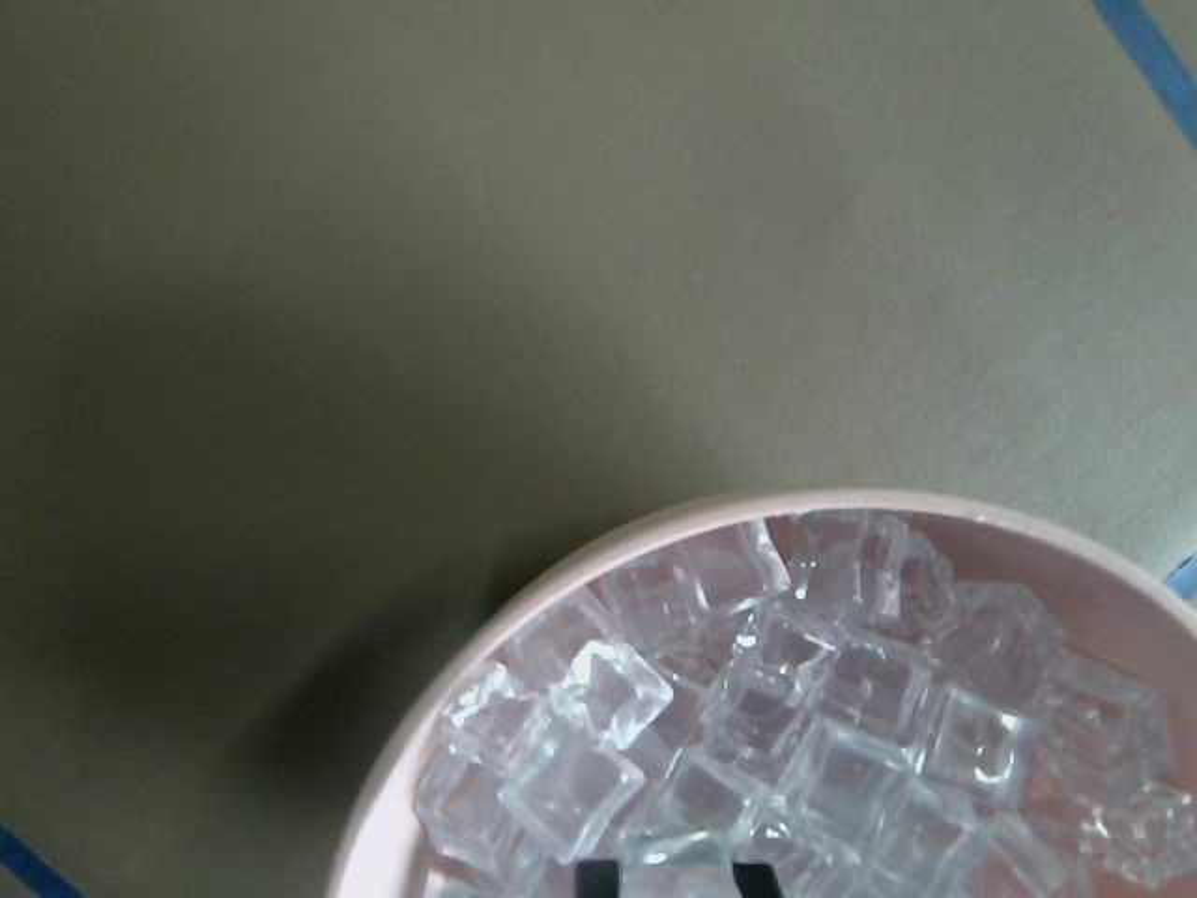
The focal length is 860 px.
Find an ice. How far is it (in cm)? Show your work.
Position in the image: (567, 790)
Opposite edges: (525, 756), (607, 822)
Span in pixels = √((607 − 525)² + (822 − 756)²) = 105 px
Actual span ≈ 2.5 cm
Depth = focal length × actual span / span in pixels = 860 × 2.5 / 105 = 20.5 cm
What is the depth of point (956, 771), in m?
0.20
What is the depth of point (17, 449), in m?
0.24
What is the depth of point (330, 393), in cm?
24.5
